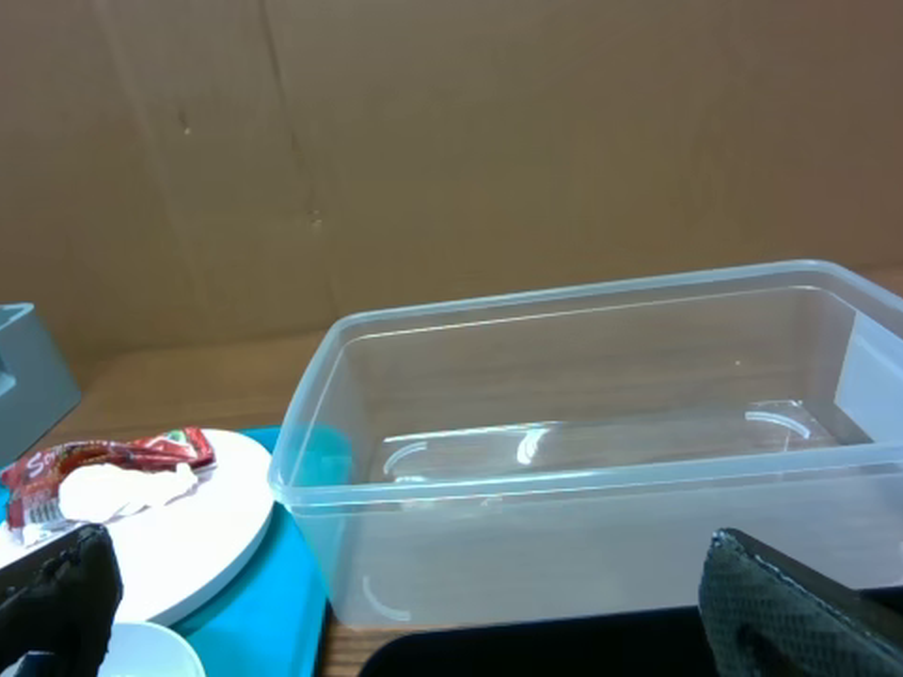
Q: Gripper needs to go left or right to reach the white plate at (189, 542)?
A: left
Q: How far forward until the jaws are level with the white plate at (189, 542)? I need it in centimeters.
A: 21.3
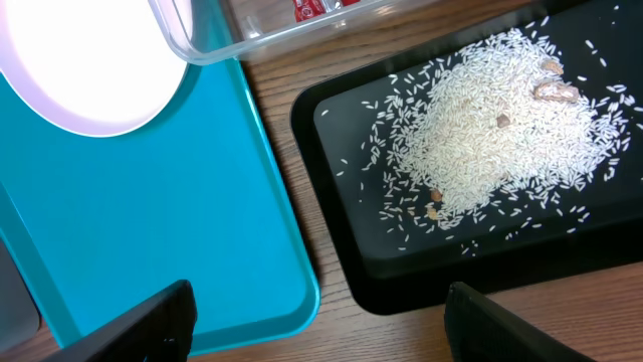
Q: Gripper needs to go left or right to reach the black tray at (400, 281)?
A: right
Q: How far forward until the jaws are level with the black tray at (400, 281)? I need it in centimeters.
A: 15.4
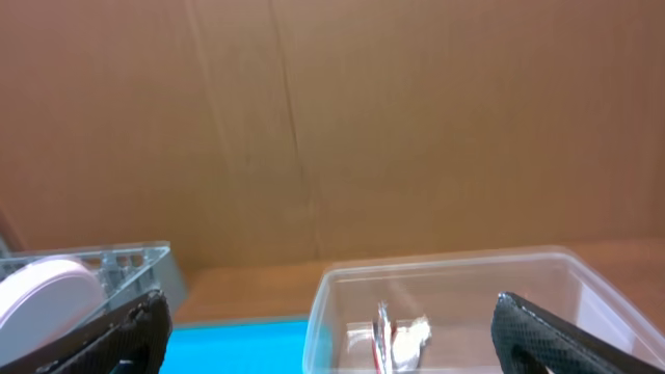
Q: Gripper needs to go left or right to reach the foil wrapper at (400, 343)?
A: right
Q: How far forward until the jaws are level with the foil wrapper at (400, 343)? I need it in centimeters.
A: 22.4
